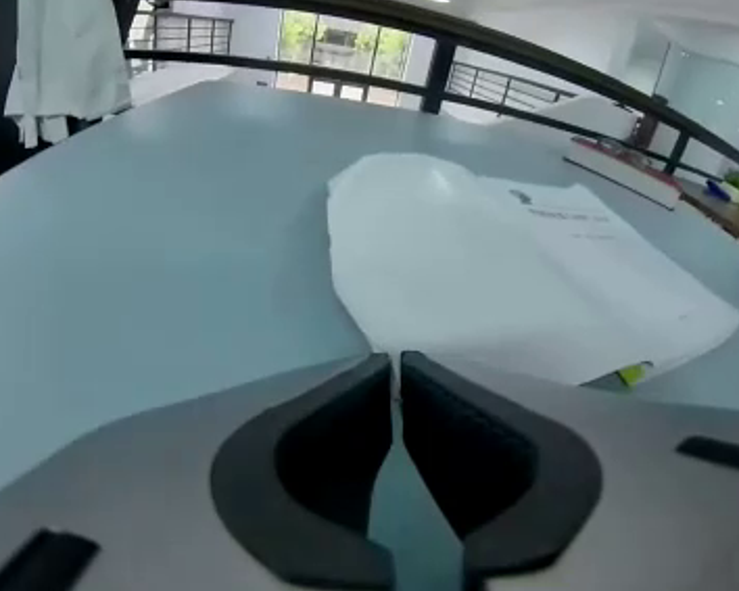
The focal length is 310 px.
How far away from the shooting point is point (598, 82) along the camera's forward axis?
30.05 inches

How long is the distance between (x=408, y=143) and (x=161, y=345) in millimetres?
447

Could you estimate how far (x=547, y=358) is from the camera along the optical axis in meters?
0.167

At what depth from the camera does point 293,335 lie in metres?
0.169

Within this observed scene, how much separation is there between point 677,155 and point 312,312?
1.928m

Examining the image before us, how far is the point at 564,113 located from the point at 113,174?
3146mm

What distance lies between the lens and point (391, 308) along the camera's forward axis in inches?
6.99

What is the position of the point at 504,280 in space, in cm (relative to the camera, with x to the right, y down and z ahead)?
(9.5, -0.7, 21.4)

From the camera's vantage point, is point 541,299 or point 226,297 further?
point 541,299

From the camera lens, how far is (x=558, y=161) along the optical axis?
22.31 inches

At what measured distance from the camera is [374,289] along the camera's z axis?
186 mm

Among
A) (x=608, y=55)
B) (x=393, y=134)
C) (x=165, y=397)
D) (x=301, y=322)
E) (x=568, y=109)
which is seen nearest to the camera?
(x=165, y=397)

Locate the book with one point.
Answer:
[525, 266]

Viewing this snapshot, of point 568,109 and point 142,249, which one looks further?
point 568,109

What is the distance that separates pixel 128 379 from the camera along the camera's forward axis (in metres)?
0.130

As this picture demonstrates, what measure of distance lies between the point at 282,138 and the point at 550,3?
18.339 ft

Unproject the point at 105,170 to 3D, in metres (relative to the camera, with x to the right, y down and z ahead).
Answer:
(-0.261, -0.103, 0.242)

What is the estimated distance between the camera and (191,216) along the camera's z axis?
0.222m
